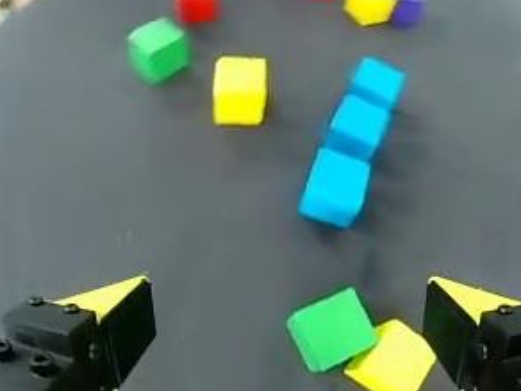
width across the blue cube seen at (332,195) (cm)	3.1
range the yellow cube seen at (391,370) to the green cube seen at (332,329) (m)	0.034
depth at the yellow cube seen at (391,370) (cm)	14.6
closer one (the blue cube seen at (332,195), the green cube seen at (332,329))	green cube
